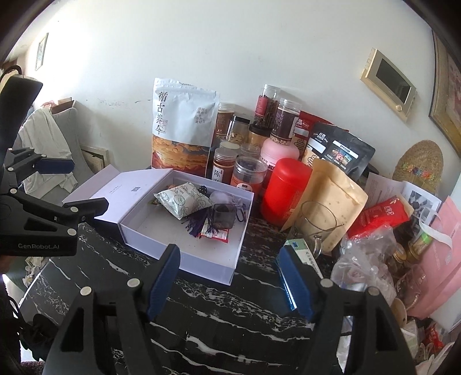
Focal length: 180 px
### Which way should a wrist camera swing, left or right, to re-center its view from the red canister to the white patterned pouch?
left

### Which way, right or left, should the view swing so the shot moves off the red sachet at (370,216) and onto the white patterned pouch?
left

